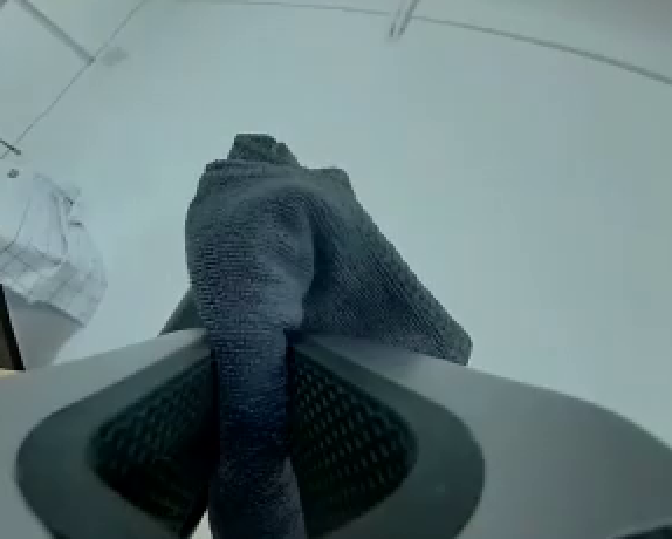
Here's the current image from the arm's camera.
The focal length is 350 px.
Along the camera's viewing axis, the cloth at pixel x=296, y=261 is 0.1 m out.
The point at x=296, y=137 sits 1.1 m from the camera.
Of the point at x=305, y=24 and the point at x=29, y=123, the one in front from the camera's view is the point at x=305, y=24.
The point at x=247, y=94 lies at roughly 1.2 m from the camera.
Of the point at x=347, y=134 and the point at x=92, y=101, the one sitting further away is the point at x=92, y=101.
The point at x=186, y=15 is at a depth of 1.5 m.
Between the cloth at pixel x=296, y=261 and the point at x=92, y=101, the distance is 2.3 m.
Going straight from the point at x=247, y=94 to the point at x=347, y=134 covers 0.5 m.
